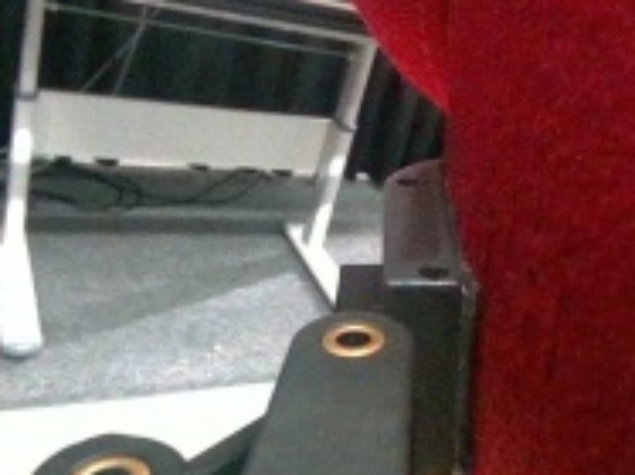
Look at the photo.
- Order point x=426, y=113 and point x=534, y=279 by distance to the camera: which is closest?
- Point x=534, y=279
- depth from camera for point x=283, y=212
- Approx. 2.21 m
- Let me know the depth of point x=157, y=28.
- Approx. 1.79 m
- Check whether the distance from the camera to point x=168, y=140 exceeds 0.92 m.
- Yes
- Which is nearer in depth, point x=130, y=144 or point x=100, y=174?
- Point x=130, y=144
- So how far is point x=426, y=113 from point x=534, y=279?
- Approx. 2.42 m
